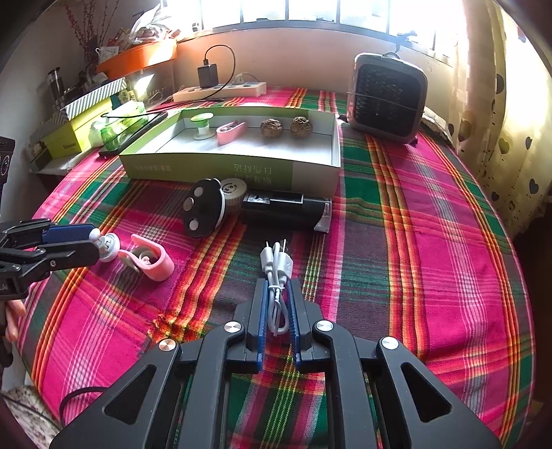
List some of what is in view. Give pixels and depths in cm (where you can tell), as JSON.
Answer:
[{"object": "black round magnetic mount", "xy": [202, 212], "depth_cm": 15.2}, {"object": "coiled white cable", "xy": [276, 273]}, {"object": "white tape roll", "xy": [235, 193], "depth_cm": 16.2}, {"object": "heater", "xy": [386, 97], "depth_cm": 22.2}]

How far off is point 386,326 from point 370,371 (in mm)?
59

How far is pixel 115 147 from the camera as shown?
30.9 centimetres

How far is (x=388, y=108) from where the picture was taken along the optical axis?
0.764 feet

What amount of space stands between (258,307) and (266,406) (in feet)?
0.190

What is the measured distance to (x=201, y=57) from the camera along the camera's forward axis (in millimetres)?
479

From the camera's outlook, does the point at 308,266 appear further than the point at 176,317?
Yes

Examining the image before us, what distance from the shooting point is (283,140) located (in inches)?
10.10

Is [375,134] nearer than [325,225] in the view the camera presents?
No

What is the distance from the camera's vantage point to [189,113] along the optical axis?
282mm

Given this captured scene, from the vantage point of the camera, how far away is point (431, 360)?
0.294 ft

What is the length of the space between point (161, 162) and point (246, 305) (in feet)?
0.558

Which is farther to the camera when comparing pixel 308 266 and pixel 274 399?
pixel 308 266

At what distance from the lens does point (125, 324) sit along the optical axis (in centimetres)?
10.9

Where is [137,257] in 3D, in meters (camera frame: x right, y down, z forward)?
(-0.100, 0.018, 0.132)

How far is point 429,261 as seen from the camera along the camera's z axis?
138mm

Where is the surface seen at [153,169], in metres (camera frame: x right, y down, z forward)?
(-0.130, -0.067, 0.195)

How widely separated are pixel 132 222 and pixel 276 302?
6.17 inches
